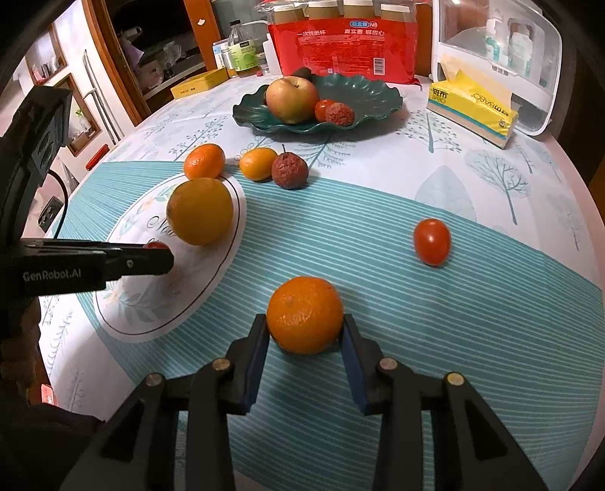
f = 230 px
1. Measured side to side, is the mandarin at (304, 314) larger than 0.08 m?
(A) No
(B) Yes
(A)
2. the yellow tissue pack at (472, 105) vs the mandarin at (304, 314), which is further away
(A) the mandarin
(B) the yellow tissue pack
(B)
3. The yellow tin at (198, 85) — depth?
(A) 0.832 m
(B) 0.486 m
(B)
